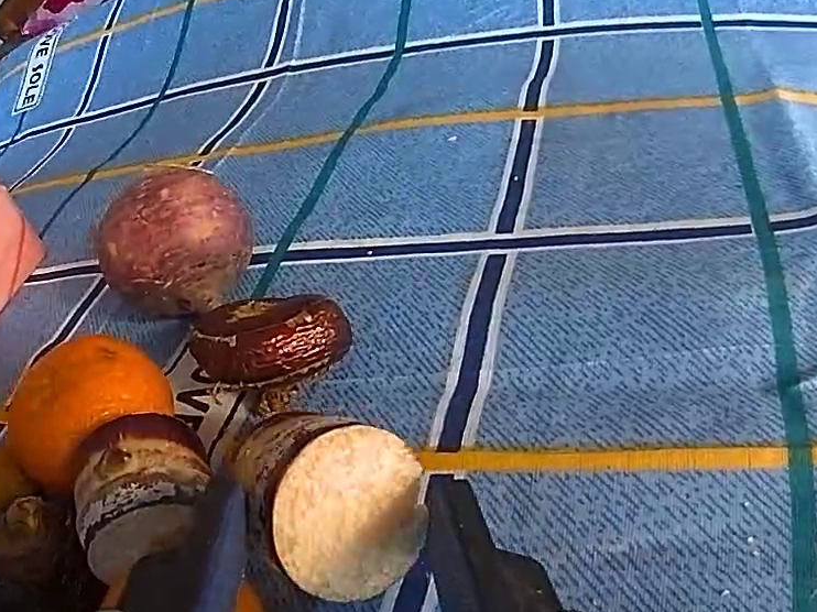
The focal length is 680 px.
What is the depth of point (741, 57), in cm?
22.9
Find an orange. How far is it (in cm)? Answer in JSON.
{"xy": [83, 383], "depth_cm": 16.3}
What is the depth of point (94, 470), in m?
0.14
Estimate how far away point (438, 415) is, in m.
0.16
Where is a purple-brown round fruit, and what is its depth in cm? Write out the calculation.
Pixel: (174, 239)
Edges: (127, 300), (221, 182)
Apparent span = √((221 − 127)² + (300 − 182)²) = 151 px
True span ≈ 4.6 cm
Depth = focal length × true span ÷ apparent span = 680 × 4.6 ÷ 151 = 20.7 cm
